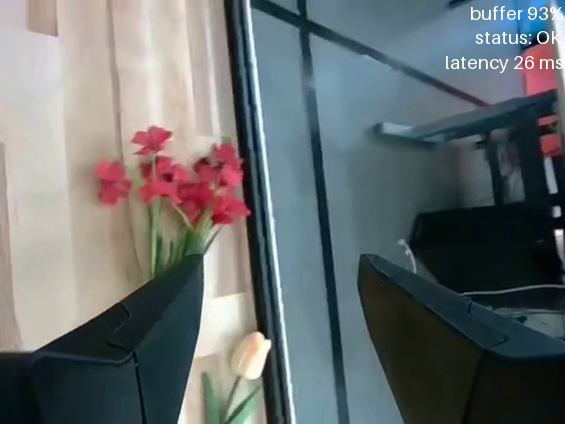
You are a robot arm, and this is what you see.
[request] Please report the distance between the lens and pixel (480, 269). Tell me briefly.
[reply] I'd estimate 7.1 ft.
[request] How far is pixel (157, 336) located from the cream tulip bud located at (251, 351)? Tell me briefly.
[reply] They're about 1.1 ft apart.
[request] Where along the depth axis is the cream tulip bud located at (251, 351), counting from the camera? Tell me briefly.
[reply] The depth is 1.3 ft.
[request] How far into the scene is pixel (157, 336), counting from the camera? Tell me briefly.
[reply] Close to 0.2 ft.
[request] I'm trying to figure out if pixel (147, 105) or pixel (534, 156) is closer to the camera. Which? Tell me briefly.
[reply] Pixel (147, 105).
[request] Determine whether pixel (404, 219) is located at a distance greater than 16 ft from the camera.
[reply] no
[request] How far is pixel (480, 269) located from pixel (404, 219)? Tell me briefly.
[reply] Somewhere around 1.6 ft.
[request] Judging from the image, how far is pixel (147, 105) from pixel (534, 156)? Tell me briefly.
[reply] 8.7 ft
